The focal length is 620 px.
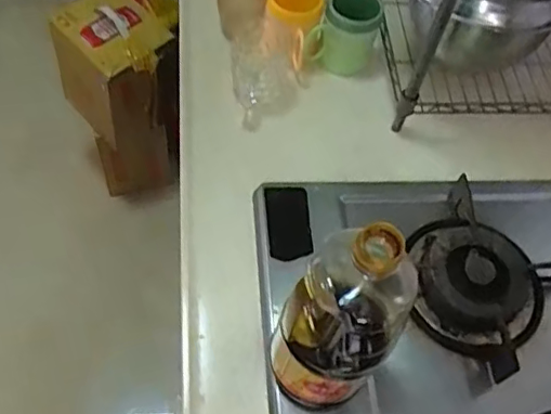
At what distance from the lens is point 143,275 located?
2069mm

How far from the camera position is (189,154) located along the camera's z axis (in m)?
0.91

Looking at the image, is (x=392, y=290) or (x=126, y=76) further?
(x=126, y=76)

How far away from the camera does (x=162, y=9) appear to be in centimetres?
169.8

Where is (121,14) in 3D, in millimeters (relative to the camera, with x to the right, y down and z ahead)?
(-338, -423, 1331)

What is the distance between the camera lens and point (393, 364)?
0.67m

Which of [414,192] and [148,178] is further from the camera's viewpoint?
[148,178]

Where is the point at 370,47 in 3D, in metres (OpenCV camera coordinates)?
(0.140, -0.236, 0.915)

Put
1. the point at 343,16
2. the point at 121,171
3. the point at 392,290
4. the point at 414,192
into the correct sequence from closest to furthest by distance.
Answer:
the point at 392,290 < the point at 414,192 < the point at 343,16 < the point at 121,171

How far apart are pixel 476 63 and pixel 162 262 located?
1.39 m

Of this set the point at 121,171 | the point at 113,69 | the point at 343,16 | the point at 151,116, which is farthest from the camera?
the point at 121,171

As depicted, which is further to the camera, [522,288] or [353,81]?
[353,81]

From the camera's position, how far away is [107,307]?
2131 millimetres

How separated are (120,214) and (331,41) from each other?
115.4cm

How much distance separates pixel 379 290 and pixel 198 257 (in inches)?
18.70

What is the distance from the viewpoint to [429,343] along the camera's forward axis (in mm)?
712

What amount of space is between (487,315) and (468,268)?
61 mm

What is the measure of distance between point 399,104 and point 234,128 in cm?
23.8

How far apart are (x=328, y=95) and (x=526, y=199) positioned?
31.4 cm

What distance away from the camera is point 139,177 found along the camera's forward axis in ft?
5.74

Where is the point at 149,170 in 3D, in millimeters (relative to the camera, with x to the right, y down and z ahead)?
(-358, -103, 1735)

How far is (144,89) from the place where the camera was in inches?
55.06

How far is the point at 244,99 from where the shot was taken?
842 mm
